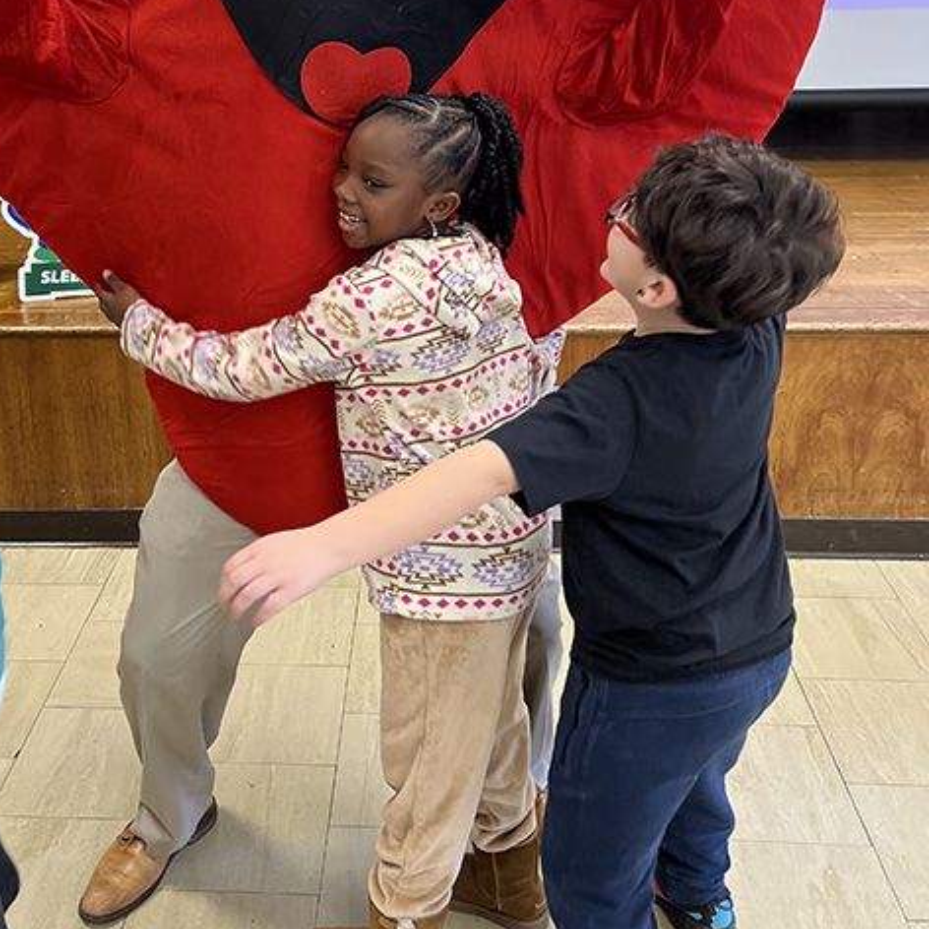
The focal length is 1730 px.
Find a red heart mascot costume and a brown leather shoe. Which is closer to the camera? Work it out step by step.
Red heart mascot costume: at (321, 6), depth ≈ 228.5 cm
Brown leather shoe: at (130, 874), depth ≈ 269.3 cm
Depths: 228.5 < 269.3
Answer: red heart mascot costume
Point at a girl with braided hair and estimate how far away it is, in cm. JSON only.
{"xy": [445, 589], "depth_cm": 228.9}
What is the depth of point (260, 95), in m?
2.297
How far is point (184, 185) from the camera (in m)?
2.328
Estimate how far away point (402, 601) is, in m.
2.304
